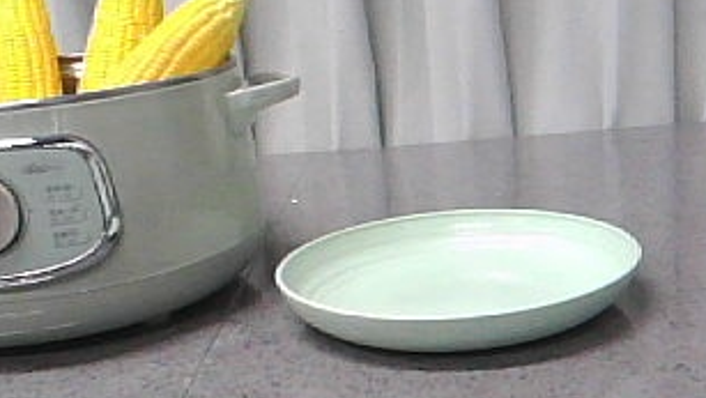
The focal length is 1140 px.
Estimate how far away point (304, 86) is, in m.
1.098
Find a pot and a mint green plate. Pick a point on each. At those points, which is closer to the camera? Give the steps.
Pot: pixel (65, 217), depth ≈ 56.4 cm
Mint green plate: pixel (442, 281), depth ≈ 65.0 cm
Comparison: 56.4 < 65.0
Answer: pot
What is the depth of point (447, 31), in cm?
107.7
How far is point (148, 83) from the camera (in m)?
0.586
